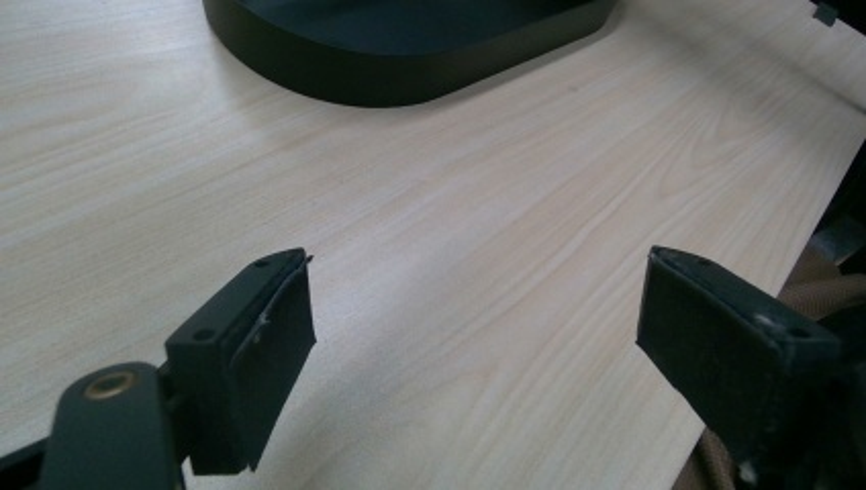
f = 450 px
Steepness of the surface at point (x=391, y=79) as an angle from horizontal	89 degrees
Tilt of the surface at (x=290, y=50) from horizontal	89 degrees
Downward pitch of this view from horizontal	55 degrees
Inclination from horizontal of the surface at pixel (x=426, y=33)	1 degree
